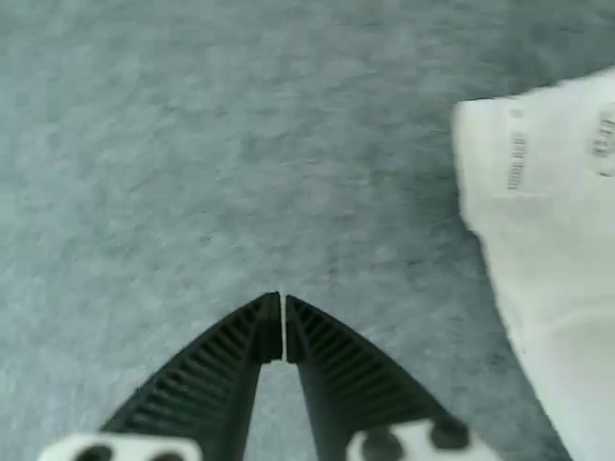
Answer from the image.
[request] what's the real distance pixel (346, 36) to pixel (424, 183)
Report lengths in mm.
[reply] Looks like 95 millimetres.
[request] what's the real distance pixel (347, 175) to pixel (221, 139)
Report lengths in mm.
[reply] Looks like 79 millimetres.
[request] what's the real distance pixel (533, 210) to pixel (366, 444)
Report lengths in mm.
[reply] Looks like 172 millimetres.
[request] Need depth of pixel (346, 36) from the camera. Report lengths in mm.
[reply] About 249 millimetres.
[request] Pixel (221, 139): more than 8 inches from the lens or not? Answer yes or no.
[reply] Yes
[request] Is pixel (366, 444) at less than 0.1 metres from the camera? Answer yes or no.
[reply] Yes
